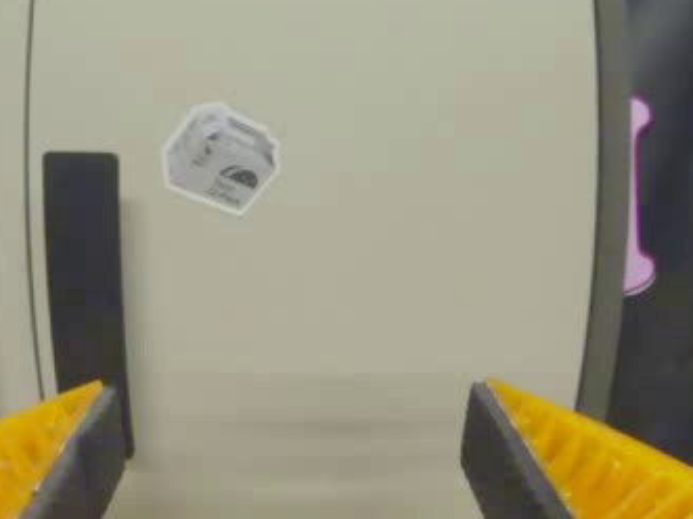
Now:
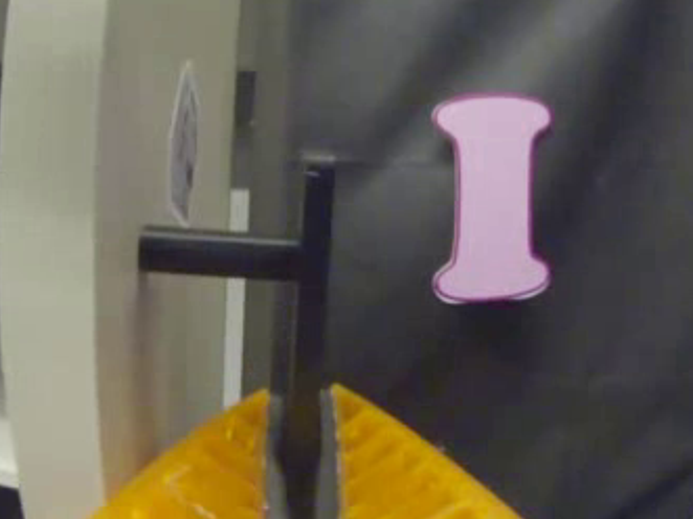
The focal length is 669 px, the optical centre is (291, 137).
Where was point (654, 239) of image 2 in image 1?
out of view
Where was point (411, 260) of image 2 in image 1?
hidden
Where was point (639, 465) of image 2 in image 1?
out of view
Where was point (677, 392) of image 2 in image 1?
out of view
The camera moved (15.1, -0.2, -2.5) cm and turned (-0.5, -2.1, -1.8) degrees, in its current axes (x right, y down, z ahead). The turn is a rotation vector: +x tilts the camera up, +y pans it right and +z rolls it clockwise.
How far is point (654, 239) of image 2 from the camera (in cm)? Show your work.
In image 1: out of view, so can't triangulate
Estimated depth ≈ 70.0 cm
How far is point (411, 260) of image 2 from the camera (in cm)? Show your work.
In image 1: hidden, so can't triangulate
Estimated depth ≈ 74.3 cm
